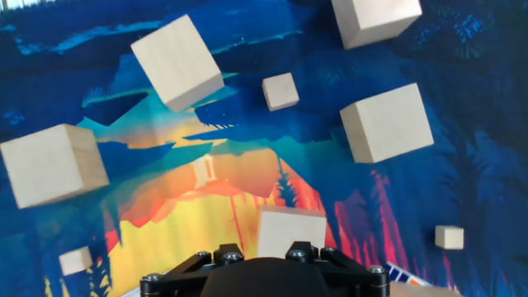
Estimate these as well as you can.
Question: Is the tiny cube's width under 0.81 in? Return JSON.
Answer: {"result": false}

